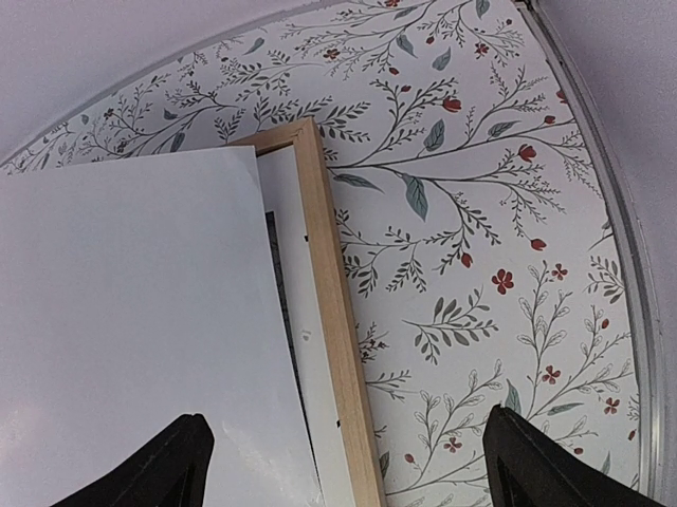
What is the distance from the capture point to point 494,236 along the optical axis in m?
0.249

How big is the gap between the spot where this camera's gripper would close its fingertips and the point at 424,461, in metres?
0.178

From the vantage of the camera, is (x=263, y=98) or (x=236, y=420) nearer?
(x=236, y=420)

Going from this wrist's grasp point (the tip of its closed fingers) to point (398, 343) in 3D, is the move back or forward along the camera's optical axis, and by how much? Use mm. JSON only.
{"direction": "forward", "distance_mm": 157}

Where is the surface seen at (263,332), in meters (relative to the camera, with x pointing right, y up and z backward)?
(-0.055, -0.058, -0.253)

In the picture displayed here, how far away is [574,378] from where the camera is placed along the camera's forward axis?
0.214 meters

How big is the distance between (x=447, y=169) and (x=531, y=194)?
69mm

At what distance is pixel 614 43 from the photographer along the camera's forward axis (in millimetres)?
223

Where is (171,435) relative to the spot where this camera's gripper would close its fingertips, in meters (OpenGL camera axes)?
(-0.044, 0.006, 0.017)

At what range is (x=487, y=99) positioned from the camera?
26.9 cm

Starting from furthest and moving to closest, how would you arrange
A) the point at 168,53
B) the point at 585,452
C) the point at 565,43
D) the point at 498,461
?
1. the point at 168,53
2. the point at 565,43
3. the point at 585,452
4. the point at 498,461

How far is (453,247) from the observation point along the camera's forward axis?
25.4 cm

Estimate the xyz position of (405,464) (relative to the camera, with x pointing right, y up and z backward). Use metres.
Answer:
(0.048, -0.156, -0.231)

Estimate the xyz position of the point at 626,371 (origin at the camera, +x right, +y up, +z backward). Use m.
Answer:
(0.218, -0.091, -0.204)

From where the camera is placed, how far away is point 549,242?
23.8 cm

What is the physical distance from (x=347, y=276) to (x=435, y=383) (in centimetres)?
10.2

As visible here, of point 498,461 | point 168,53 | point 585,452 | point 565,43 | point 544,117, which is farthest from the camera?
point 168,53

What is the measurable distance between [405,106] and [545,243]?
158 millimetres

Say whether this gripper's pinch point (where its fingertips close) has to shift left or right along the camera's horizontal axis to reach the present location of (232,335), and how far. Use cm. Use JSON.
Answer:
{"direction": "left", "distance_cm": 8.0}

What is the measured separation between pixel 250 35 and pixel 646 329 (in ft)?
1.643

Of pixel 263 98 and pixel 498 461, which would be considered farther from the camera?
pixel 263 98

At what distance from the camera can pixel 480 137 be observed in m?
0.265

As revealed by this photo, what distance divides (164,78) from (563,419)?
0.522 meters

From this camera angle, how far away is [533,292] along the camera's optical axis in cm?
23.4

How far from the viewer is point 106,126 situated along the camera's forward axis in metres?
0.374

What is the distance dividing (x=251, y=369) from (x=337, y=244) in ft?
0.362

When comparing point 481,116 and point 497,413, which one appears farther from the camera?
point 481,116
